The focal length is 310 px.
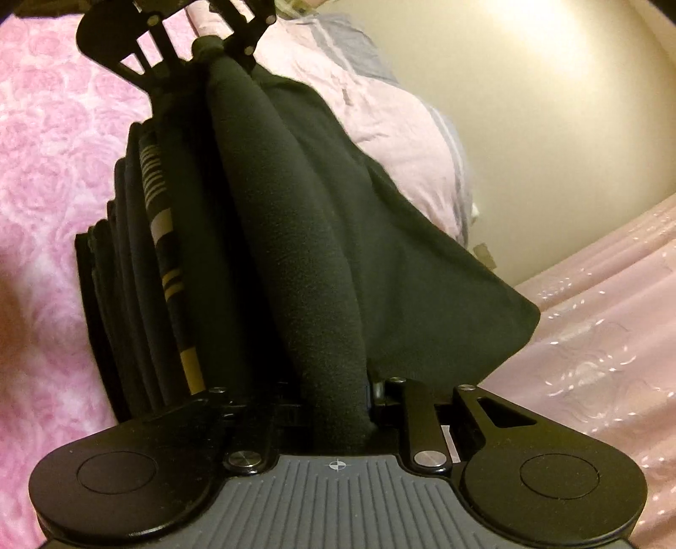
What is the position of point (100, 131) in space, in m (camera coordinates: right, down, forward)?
(-0.416, -0.290, 0.400)

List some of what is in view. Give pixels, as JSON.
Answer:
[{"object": "pink rose-pattern bedspread", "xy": [51, 177]}]

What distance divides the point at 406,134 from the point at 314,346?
3.497 ft

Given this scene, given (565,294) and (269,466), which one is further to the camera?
(565,294)

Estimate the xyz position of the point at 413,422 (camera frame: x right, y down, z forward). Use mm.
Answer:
(20, 32, 72)

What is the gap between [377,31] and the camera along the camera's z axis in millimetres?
1397

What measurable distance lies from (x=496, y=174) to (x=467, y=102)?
434 mm

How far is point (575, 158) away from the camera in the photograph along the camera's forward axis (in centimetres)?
124.0

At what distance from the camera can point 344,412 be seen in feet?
0.305

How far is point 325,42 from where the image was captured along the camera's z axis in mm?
1251

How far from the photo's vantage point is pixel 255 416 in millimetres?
75

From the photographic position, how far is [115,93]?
0.445 meters

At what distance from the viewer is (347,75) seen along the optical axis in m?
1.014

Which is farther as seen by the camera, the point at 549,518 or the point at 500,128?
the point at 500,128

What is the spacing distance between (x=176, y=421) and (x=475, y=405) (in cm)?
8.0

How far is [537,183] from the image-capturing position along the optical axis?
140.6 cm

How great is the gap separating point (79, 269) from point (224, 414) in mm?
380

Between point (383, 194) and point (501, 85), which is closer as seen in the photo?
point (383, 194)
